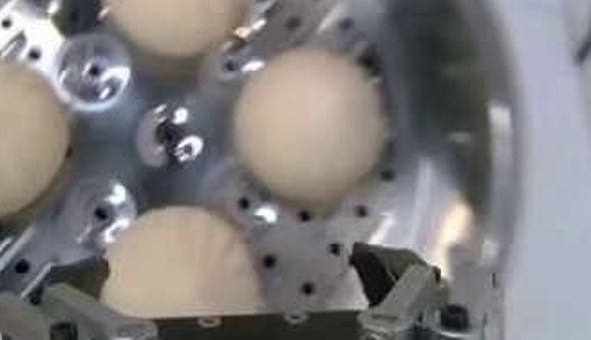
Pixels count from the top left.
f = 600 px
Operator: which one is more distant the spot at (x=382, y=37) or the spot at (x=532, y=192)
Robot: The spot at (x=532, y=192).
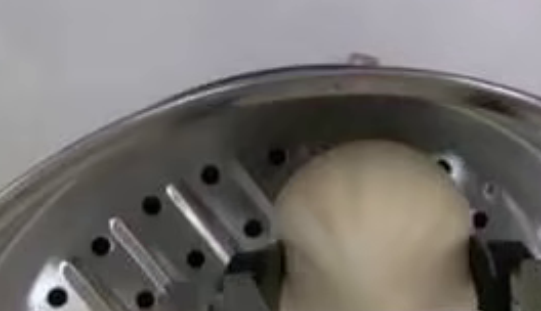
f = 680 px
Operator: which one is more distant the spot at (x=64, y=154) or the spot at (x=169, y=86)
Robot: The spot at (x=169, y=86).
